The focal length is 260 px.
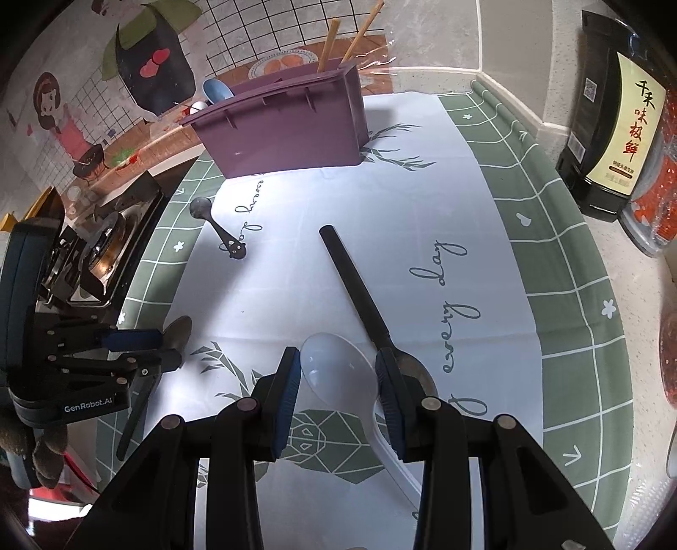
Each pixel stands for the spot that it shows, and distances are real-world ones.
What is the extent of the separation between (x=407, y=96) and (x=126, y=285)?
1.555 ft

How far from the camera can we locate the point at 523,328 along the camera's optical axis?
0.449 ft

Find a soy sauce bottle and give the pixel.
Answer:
(613, 126)

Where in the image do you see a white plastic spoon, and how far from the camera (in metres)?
(335, 372), 0.131 metres

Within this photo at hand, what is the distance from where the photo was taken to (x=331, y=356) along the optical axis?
134mm

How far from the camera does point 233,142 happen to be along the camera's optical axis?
241 millimetres

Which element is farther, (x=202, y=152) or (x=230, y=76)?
(x=202, y=152)

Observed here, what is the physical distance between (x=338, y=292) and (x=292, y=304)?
0.113 ft

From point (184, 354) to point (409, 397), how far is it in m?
0.18

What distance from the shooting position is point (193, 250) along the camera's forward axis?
0.24 m

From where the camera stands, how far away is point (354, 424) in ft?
0.45

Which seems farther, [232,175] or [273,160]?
[232,175]

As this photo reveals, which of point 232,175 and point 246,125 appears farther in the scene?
point 232,175

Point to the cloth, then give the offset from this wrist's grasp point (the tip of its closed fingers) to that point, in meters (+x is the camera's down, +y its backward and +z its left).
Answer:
(380, 237), offset (-0.075, -0.068, -0.032)

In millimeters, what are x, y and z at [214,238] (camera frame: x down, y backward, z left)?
(-51, -244, 126)

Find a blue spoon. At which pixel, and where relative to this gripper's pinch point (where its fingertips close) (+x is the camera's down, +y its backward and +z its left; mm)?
(215, 91), offset (-281, -100, 153)

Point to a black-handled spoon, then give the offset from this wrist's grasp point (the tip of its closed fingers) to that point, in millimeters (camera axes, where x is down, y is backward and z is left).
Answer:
(356, 282), offset (-40, -51, -12)

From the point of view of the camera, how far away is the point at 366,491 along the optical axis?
11.4 cm

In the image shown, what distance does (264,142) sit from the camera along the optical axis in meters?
0.24

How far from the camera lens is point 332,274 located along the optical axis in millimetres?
190

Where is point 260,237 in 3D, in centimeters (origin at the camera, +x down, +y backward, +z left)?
(-4.6, -22.8, 7.1)

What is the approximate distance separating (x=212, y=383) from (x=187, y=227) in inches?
7.57
